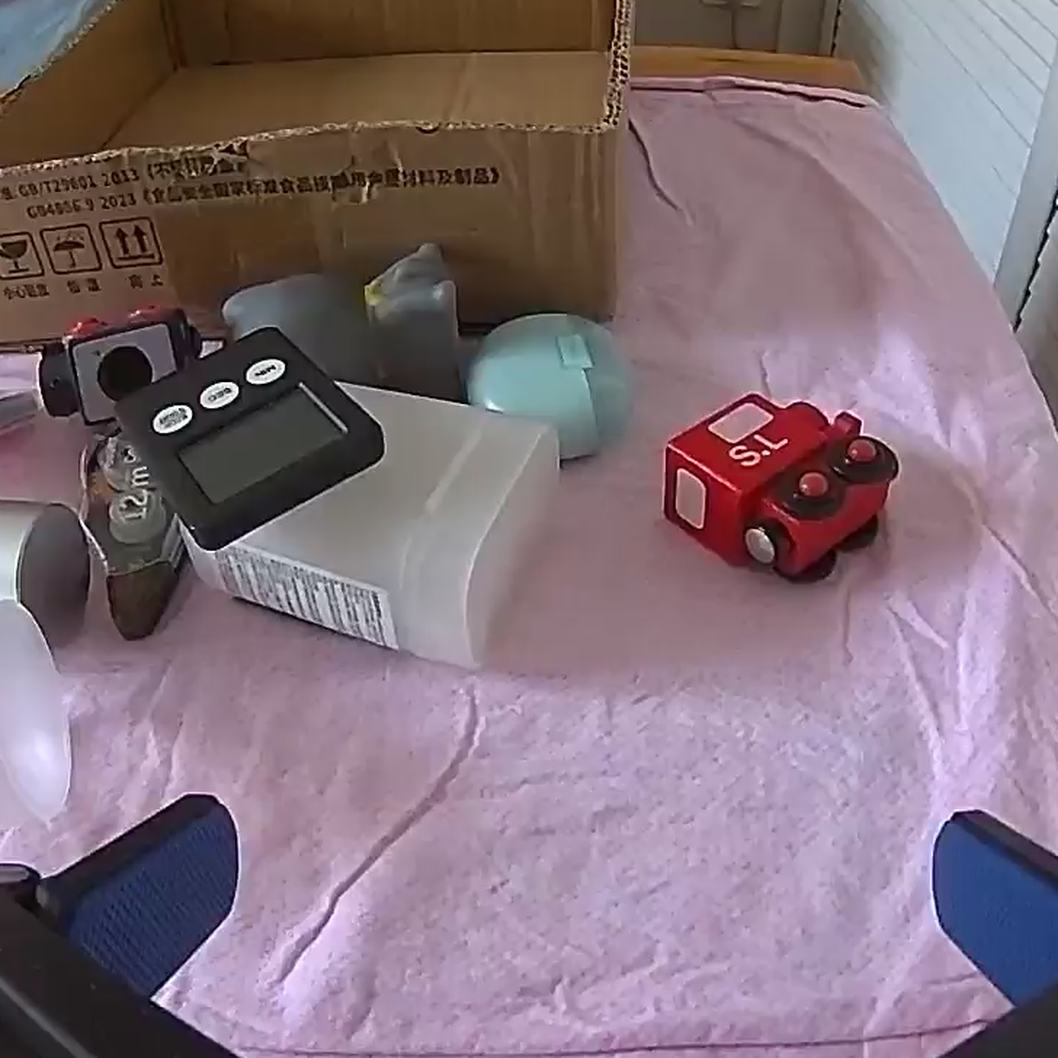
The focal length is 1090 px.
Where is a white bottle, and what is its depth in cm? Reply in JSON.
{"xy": [410, 552], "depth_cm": 25.1}
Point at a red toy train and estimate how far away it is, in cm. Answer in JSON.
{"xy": [782, 487], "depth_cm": 28.4}
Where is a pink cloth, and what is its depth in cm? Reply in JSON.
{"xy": [637, 861], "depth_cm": 23.9}
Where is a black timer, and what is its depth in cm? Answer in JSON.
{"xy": [241, 435], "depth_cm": 25.9}
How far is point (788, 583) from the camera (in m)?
0.296
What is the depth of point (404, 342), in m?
0.324
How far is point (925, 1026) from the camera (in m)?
0.207
